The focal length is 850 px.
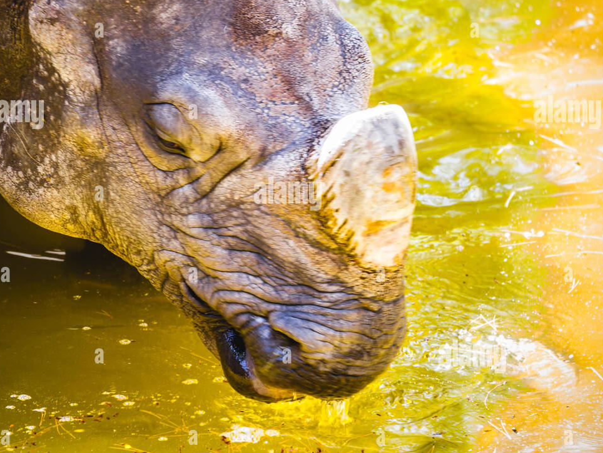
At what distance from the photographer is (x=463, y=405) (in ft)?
11.0

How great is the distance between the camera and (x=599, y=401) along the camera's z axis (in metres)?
3.35

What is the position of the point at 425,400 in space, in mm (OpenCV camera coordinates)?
(489, 683, 3380)

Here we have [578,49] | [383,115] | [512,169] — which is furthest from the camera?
[578,49]

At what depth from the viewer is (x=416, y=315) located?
391 centimetres

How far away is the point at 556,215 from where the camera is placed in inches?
187

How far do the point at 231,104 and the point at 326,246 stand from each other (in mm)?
539

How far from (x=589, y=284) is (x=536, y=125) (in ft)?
5.64

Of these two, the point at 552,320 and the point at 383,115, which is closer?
the point at 383,115

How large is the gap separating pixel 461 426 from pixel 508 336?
68cm

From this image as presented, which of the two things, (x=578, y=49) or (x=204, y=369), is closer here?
(x=204, y=369)

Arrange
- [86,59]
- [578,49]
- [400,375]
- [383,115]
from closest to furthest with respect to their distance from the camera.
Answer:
[383,115]
[86,59]
[400,375]
[578,49]

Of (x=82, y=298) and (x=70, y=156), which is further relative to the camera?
(x=82, y=298)

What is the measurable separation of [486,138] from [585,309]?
1.74 meters

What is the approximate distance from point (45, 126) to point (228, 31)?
0.76 meters

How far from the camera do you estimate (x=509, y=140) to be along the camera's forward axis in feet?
17.8

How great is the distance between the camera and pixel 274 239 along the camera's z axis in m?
2.67

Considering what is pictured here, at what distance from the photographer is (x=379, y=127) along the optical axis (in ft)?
7.80

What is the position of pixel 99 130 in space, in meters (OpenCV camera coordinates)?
(-0.69, -0.33, 2.91)

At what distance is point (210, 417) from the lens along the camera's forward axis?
324 cm

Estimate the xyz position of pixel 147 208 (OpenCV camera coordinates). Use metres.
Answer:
(-0.53, -0.06, 2.94)

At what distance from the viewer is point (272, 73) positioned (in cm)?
270

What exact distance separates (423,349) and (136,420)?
1.25 metres
